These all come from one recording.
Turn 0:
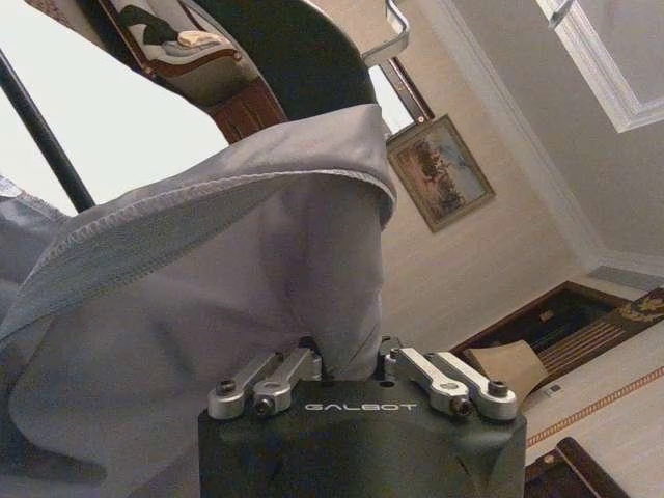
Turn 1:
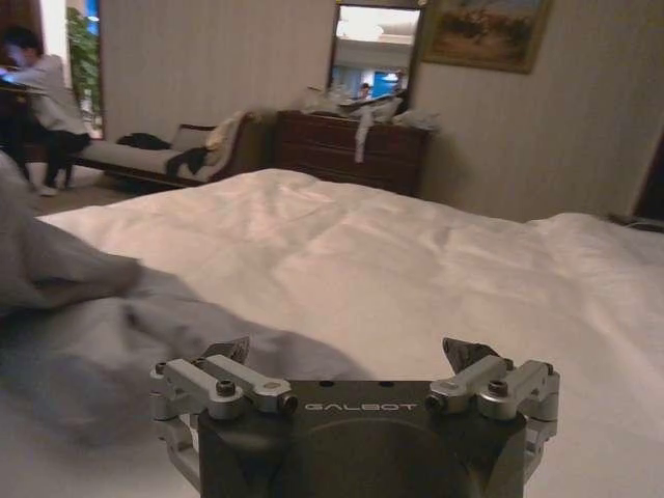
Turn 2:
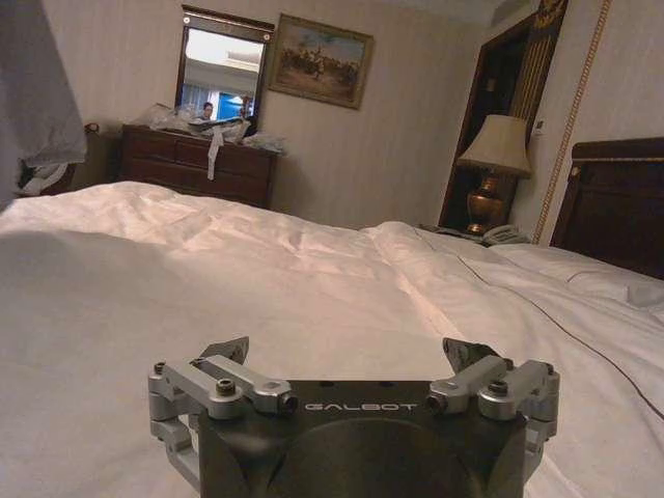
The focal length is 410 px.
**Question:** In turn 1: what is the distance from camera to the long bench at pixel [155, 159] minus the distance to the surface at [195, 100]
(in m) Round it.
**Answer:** about -0.5 meters

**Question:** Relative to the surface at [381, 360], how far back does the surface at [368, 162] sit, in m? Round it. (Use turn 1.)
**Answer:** about 2.6 meters

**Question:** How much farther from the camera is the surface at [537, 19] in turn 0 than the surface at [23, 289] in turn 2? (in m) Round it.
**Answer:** 1.9 meters

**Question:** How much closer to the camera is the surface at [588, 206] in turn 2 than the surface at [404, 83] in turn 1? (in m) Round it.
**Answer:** 1.4 meters

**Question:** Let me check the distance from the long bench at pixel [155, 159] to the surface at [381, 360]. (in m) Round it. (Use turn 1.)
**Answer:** about 3.3 meters

